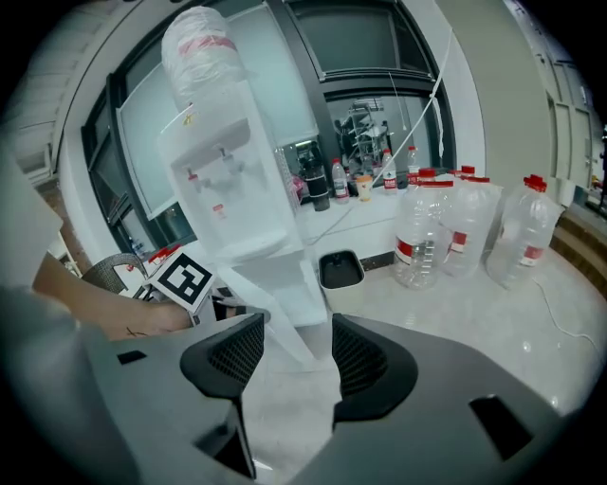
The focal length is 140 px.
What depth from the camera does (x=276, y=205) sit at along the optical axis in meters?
0.355

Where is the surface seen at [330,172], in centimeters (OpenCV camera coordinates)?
(15.7, -39.9, 77.2)

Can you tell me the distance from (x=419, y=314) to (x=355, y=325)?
612 millimetres

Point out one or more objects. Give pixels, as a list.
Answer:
- door (275,323)

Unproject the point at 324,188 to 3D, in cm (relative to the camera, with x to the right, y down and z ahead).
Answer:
(10.2, -25.3, 65.4)

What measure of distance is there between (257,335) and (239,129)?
38.1cm

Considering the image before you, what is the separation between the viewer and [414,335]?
6.0 centimetres

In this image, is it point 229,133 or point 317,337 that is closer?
point 229,133

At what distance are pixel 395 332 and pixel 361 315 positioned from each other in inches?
22.51

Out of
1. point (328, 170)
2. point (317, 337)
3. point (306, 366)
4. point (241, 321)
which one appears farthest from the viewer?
point (328, 170)

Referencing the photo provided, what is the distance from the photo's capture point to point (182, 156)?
0.266 metres

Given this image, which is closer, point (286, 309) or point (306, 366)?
point (306, 366)

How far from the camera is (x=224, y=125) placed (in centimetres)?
24.1

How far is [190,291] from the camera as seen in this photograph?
14.2 centimetres

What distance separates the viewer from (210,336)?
0.071 m

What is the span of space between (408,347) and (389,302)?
2.073 feet

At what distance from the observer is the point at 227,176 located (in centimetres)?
32.1

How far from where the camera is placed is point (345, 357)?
0.085m
